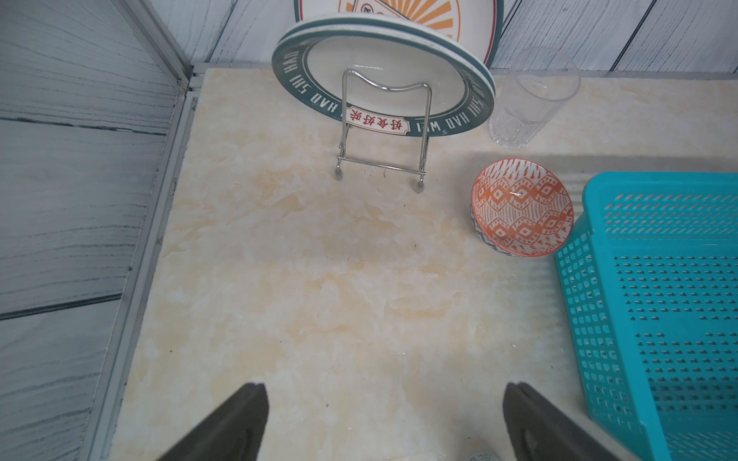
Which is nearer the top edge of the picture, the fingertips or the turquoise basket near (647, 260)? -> the turquoise basket near (647, 260)
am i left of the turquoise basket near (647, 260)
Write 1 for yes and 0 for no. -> 1
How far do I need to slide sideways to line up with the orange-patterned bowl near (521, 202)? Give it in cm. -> 18.6 centimetres right
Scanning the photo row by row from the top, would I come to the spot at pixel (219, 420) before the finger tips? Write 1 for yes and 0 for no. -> 0
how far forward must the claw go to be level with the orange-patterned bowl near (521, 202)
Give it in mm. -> 258 millimetres
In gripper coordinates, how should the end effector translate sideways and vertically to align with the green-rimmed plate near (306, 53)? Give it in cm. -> 5.9 centimetres left / 12.3 centimetres up
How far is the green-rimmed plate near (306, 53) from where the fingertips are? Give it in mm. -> 235 millimetres
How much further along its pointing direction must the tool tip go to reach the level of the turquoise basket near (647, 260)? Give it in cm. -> 22.6 centimetres
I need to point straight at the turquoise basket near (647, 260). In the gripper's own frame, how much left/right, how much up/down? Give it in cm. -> 34.7 centimetres right / 7.9 centimetres down
